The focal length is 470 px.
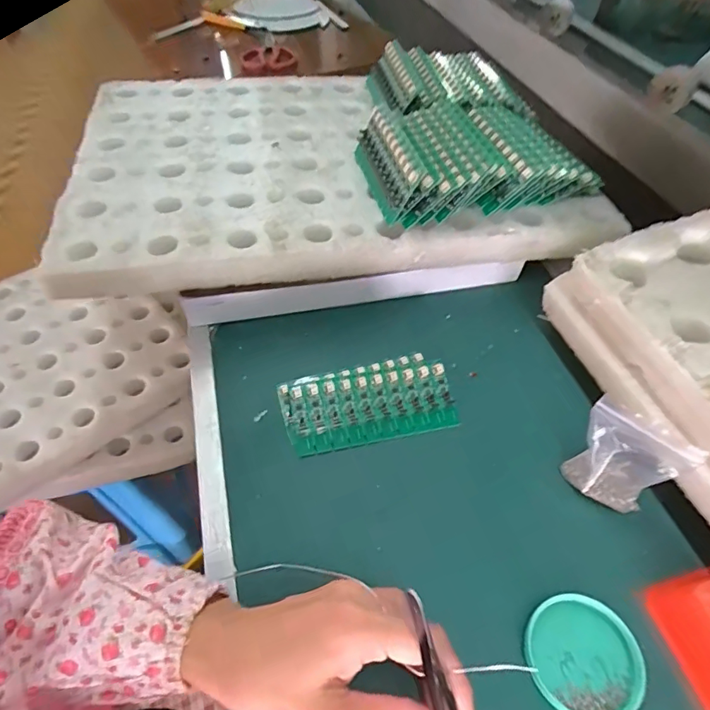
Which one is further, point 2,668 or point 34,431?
point 34,431

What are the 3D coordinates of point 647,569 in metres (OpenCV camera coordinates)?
(0.207, 0.152, 0.334)

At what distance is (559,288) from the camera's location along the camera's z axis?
0.43 meters

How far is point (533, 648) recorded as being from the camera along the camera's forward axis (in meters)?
0.30

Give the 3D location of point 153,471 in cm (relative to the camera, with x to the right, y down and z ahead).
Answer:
(-26.2, 15.1, 61.2)

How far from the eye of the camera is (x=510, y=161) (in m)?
0.46

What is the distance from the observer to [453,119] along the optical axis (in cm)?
49.9

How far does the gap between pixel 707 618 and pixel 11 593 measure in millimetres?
401

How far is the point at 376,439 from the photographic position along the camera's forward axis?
39.1 centimetres

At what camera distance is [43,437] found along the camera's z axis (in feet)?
1.87

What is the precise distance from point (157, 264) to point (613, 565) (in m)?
0.43

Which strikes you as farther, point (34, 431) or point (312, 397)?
point (34, 431)

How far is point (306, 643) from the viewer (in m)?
0.23

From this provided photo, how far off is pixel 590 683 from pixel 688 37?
1204mm

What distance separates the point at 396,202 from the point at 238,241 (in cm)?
15.0

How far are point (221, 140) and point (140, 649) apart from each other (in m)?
0.48

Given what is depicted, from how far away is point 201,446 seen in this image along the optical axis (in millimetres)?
387

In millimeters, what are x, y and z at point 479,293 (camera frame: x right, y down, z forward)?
(132, -65, 499)

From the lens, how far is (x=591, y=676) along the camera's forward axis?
0.29 m

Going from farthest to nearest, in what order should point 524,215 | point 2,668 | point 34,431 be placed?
1. point 34,431
2. point 524,215
3. point 2,668

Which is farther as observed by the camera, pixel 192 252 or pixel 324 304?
pixel 324 304

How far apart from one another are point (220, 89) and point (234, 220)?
0.756 feet

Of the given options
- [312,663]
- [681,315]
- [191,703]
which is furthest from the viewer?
[191,703]
